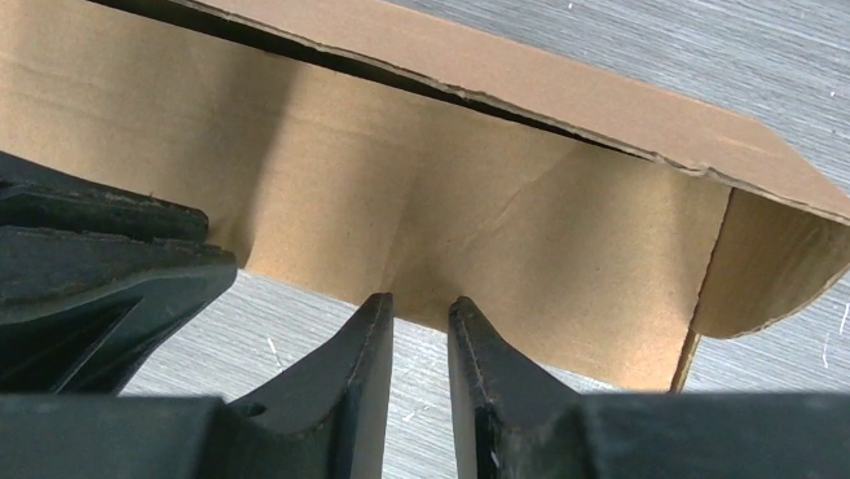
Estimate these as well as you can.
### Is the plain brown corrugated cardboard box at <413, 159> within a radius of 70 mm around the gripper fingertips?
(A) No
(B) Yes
B

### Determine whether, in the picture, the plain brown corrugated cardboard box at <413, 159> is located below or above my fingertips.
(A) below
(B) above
B

